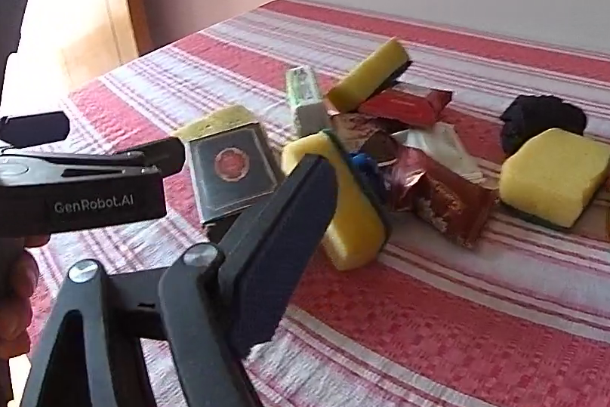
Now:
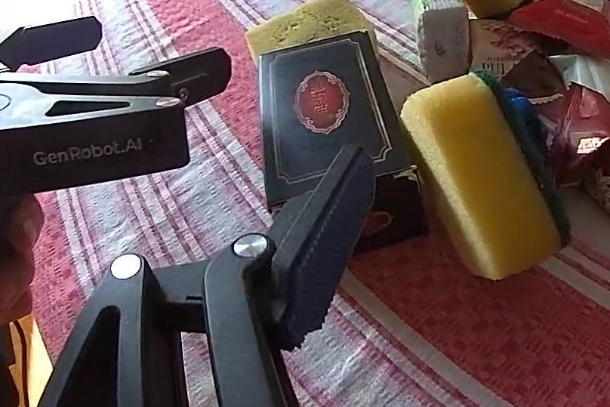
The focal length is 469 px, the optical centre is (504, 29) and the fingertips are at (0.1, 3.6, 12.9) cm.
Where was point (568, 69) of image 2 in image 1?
[403, 140]
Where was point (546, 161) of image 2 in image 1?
[381, 193]
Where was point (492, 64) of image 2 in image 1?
[349, 142]
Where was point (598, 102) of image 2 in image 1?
[418, 154]
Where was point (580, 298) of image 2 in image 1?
[419, 283]
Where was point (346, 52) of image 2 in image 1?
[246, 135]
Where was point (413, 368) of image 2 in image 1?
[307, 336]
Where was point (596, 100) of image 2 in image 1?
[417, 153]
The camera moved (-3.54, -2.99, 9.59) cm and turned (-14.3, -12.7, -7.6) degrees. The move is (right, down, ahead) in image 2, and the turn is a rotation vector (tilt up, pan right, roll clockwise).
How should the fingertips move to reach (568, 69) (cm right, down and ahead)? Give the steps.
Match in image 1: (403, 140)
Lens distortion: too large to triangulate
Depth by eye ≈ 24.6 cm
Right of the camera = (x − centre x) × depth / focal length = (568 − 504) × 24.6 / 469 = 3.4 cm
Down from the camera = (y − centre y) × depth / focal length = (69 − 29) × 24.6 / 469 = 2.1 cm
From the fingertips = (right, down, depth) − fingertips = (3.4, 2.1, 24.6) − (0.1, 3.6, 12.9) = (3.3, -1.5, 11.7) cm
Would the fingertips close on that exact spot? no
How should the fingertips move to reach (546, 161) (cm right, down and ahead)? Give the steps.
Match in image 1: (381, 193)
Lens distortion: too large to triangulate
Depth by eye ≈ 19.4 cm
Right of the camera ≈ 1.8 cm
Down from the camera ≈ 5.6 cm
From the fingertips = (right, down, depth) − fingertips = (1.8, 5.6, 19.4) − (0.1, 3.6, 12.9) = (1.7, 2.0, 6.5) cm
Would the fingertips close on that exact spot? no
